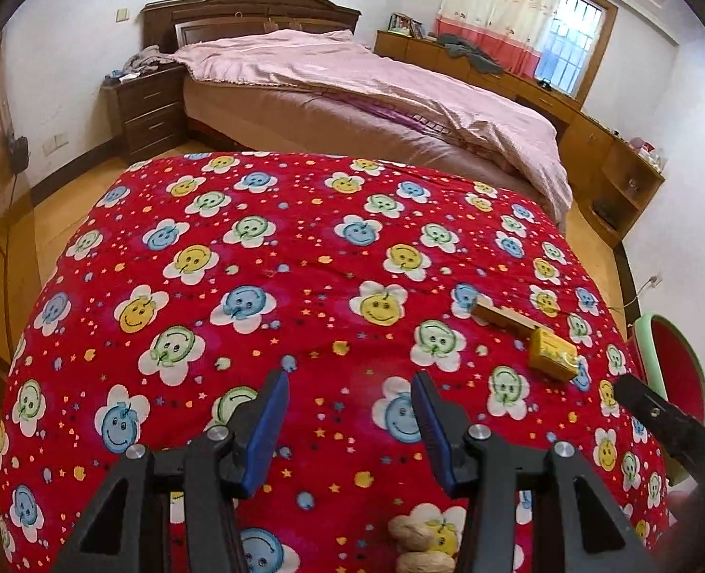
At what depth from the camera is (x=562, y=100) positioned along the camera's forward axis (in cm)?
190.7

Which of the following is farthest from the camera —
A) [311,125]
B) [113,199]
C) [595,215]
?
[595,215]

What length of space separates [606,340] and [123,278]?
16.85 inches

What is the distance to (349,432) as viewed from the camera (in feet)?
0.448

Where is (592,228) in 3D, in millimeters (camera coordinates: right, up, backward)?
(2016, 519, -1849)

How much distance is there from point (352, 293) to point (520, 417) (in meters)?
0.140

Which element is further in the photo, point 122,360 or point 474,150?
point 474,150

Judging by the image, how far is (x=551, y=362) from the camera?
6.61 inches

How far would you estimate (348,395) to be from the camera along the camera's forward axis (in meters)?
0.150

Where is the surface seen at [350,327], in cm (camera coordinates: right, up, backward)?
(-0.1, -2.5, -17.7)

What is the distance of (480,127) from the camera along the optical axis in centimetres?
69.7

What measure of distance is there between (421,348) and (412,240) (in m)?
0.103

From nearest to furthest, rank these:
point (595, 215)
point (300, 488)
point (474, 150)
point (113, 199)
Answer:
point (300, 488) < point (113, 199) < point (474, 150) < point (595, 215)

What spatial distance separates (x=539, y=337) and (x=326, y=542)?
18.7 cm

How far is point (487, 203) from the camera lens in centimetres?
32.5

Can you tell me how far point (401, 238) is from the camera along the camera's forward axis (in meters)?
0.243

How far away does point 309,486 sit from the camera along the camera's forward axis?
116mm

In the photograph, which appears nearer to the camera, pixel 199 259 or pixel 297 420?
pixel 297 420

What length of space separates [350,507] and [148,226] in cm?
25.2

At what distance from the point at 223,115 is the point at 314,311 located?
1402 millimetres

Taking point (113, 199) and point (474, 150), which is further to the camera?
point (474, 150)

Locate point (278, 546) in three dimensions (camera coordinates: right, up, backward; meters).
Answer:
(-0.034, -0.117, -0.092)

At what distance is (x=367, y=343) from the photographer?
0.172 m
